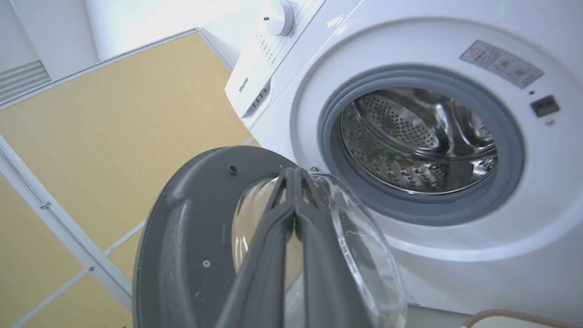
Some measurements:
- What's the camera's distance to the spot at (171, 152) in centimeters? Just the number.
= 102.1
- What's the camera's distance to the spot at (478, 270) in centimeters? Just the number.
= 43.8
- What's the camera's distance to the spot at (243, 26) in centimeters? Just the number.
= 104.6
- What's the camera's distance to the spot at (145, 145) in centimeters? Just the number.
= 98.3
- What's the camera's distance to the spot at (425, 239) in centimeters? Just the number.
= 48.7
- What's the camera's distance to the spot at (126, 92) in centimeters? Just the number.
= 101.0
- the spot at (398, 21) further than 16 cm from cam
Reply YES or NO.
= YES
- What is the distance between the spot at (478, 270) and the spot at (126, 92), measured point to point in centimeters? Just the number.
= 138.1
